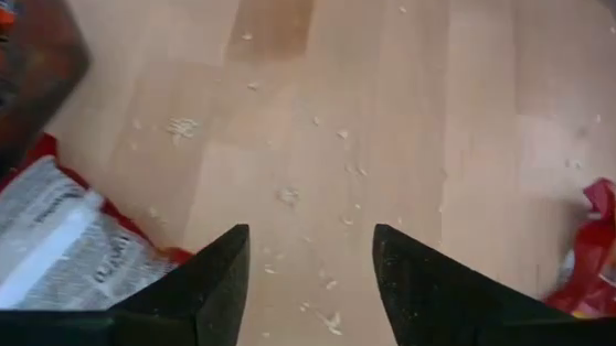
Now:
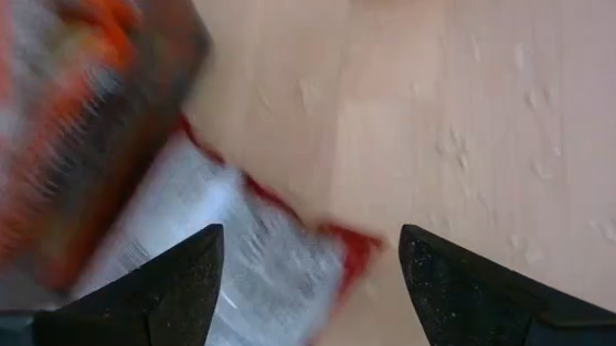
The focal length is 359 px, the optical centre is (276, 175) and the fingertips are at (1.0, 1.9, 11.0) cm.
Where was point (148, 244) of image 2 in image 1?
out of view
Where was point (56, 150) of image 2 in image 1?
out of view
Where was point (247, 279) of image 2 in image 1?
[93, 298]
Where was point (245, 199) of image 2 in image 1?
[103, 223]
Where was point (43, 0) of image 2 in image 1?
out of view
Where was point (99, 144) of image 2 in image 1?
out of view
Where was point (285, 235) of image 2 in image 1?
[137, 258]
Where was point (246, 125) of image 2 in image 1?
[115, 148]
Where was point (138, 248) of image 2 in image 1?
out of view
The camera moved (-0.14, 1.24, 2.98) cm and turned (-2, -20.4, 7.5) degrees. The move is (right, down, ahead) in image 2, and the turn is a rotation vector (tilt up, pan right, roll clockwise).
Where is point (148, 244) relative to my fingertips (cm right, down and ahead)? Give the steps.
In image 1: out of view, so can't triangulate
Depth by eye: about 16.6 cm
Right of the camera = (x - centre x) * depth / focal length = (148 - 276) * 16.6 / 359 = -5.9 cm
Down from the camera = (y - centre y) * depth / focal length = (244 - 175) * 16.6 / 359 = 3.2 cm
Offset = (right, down, depth) - fingertips = (-5.9, 3.2, 16.6) - (1.0, 1.9, 11.0) = (-6.9, 1.3, 5.6) cm
Between the fingers? no
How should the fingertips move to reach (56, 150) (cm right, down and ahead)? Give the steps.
In image 1: out of view, so can't triangulate
Depth by eye: about 14.1 cm
Right of the camera = (x - centre x) * depth / focal length = (56 - 276) * 14.1 / 359 = -8.6 cm
Down from the camera = (y - centre y) * depth / focal length = (150 - 175) * 14.1 / 359 = -1.0 cm
Offset = (right, down, depth) - fingertips = (-8.6, -1.0, 14.1) - (1.0, 1.9, 11.0) = (-9.6, -2.9, 3.1) cm
Between the fingers? no
